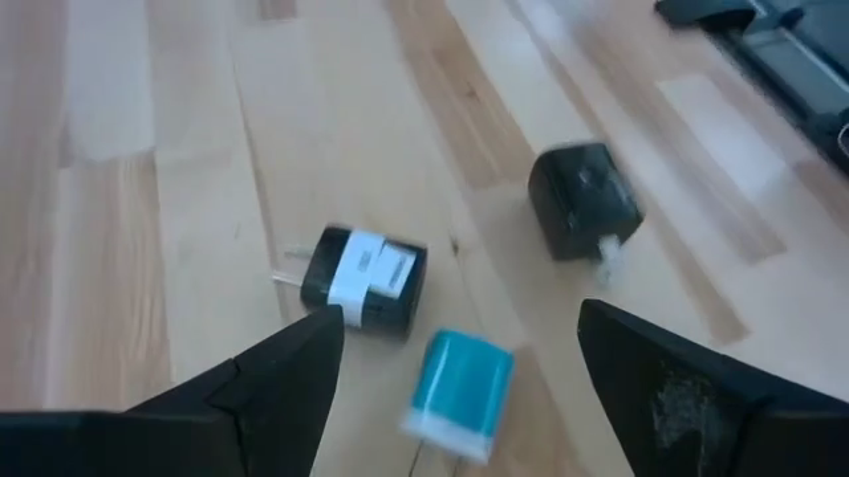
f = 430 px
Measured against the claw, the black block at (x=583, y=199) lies right.
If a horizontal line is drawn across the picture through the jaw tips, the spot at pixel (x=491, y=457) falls below it.
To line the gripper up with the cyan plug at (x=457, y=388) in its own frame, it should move 1 millimeter to the left and 33 millimeters down.
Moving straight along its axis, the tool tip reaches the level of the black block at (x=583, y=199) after 65 millimeters.
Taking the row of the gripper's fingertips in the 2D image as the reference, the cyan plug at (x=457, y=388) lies below it.
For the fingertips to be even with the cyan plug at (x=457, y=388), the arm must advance 14 millimeters.
